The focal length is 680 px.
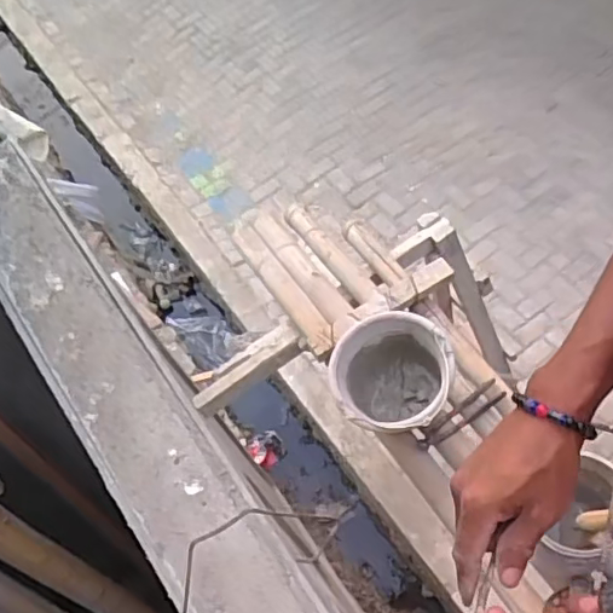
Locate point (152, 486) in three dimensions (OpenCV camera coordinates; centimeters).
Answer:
(-19.8, 24.0, 91.0)

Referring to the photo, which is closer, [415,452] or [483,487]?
[483,487]

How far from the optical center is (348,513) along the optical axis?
9.349 feet

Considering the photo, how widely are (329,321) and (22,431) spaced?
669mm

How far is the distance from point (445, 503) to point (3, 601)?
94.1 cm

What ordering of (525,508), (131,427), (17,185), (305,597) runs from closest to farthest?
(525,508)
(305,597)
(131,427)
(17,185)

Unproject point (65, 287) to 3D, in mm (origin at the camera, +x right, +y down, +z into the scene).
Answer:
(-364, -24, 1113)

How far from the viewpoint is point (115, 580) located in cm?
154.0

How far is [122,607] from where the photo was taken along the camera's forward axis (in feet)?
5.137

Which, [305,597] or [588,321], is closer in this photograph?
[588,321]

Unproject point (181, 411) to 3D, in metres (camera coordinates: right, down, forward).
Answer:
(-0.167, 0.148, 0.957)

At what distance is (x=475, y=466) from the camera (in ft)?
1.433

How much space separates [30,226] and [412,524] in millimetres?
1811

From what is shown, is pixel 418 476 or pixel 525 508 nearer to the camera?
pixel 525 508

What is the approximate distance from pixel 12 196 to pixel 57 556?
0.731m

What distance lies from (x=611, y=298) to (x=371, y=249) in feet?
3.974

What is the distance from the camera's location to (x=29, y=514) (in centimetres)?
142.5

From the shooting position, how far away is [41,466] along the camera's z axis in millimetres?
1451

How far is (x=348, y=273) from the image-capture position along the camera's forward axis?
5.300 feet

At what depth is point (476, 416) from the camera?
4.434 feet

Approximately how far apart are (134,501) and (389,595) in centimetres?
209.3

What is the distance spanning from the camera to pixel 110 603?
1.536 metres

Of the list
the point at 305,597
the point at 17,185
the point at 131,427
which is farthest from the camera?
the point at 17,185
